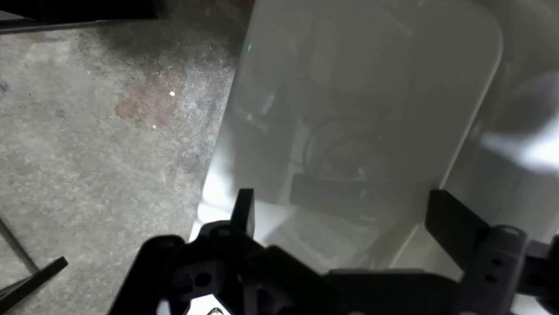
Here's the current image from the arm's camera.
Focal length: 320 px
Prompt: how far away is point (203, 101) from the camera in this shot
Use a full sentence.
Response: Point (203, 101) has a depth from the camera of 41.6 inches.

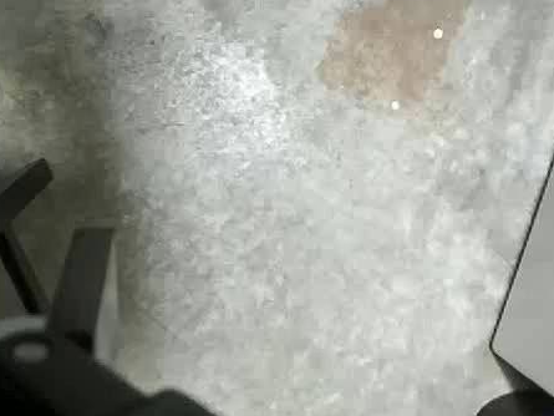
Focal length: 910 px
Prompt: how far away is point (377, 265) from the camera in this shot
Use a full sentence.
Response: Point (377, 265) has a depth from the camera of 54.4 inches.

